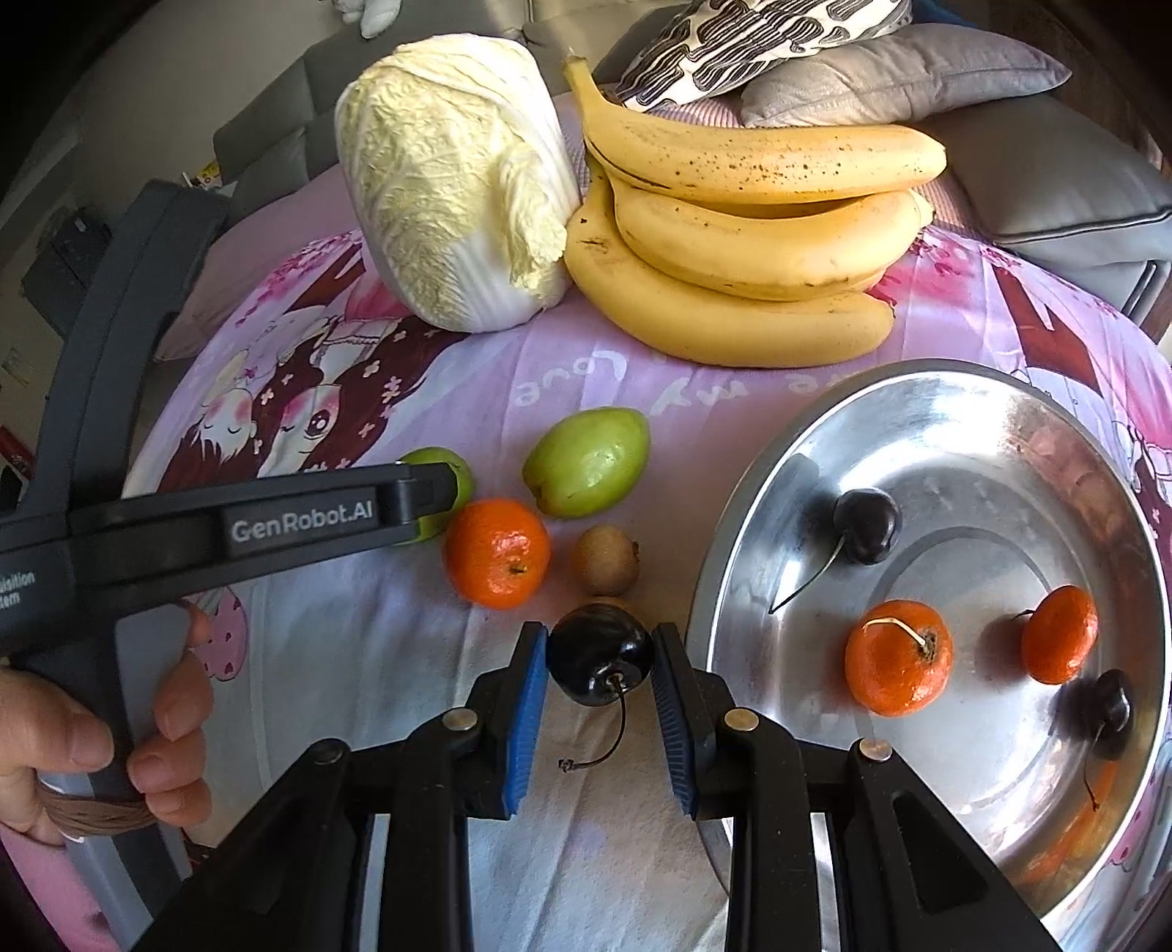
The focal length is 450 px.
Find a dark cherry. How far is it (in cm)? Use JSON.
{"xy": [599, 653], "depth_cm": 10.7}
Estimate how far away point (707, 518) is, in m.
0.165
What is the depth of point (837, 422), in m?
0.138
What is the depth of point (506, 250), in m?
0.167
